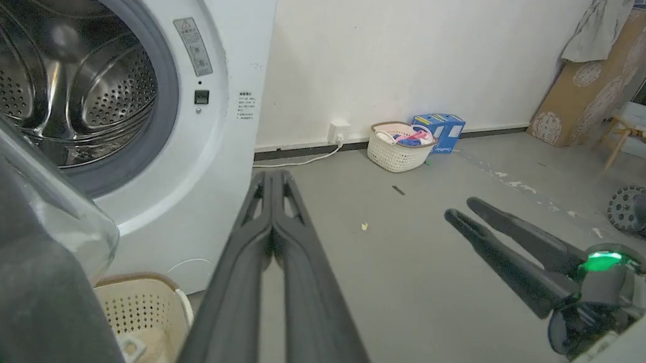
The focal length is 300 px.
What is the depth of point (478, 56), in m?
1.56
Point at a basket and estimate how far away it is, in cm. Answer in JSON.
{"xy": [398, 157], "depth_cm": 135.1}
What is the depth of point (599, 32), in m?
1.74
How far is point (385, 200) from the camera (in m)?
1.18
